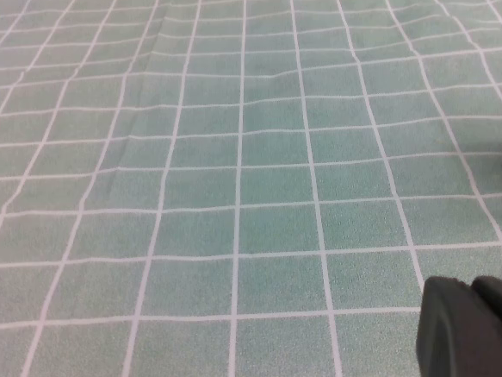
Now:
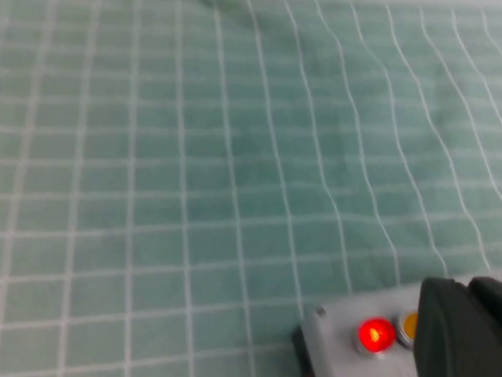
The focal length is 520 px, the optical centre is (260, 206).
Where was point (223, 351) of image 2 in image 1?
[425, 155]
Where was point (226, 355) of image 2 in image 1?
[430, 158]
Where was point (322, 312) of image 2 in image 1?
out of view
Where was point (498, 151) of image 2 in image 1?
out of view
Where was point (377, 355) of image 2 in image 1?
out of view
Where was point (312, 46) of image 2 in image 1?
out of view
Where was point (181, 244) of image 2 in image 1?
[363, 86]
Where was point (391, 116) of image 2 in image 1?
out of view
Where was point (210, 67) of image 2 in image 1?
out of view
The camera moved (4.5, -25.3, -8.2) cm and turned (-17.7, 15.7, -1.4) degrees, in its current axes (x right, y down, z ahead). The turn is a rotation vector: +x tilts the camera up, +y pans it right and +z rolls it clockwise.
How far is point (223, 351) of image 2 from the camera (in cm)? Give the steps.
Same point in image 1: (425, 155)
Lens distortion: small
Corrected for the turn = (425, 155) rotated by (17.7, -15.7, 1.4) degrees = (286, -9)
Parallax in y = -9 - 351 = -360 px
Pixels from centre = -9 - 206 = -215 px
Depth = (focal length · move down - pixels from centre · move ahead) / parallax = (520 · (-25.3) - (-215) · (-8.2)) / (-360) = (-13156 - 1763) / (-360) = -14919 / (-360) = 41.4 cm
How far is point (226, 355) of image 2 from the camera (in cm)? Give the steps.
Same point in image 1: (430, 158)
Lens distortion: small
Corrected for the turn = (430, 158) rotated by (17.7, -15.7, 1.4) degrees = (291, -6)
Parallax in y = -6 - 355 = -361 px
Pixels from centre = -6 - 206 = -212 px
Depth = (focal length · move down - pixels from centre · move ahead) / parallax = (520 · (-25.3) - (-212) · (-8.2)) / (-361) = (-13156 - 1738.4) / (-361) = -14894.4 / (-361) = 41.3 cm
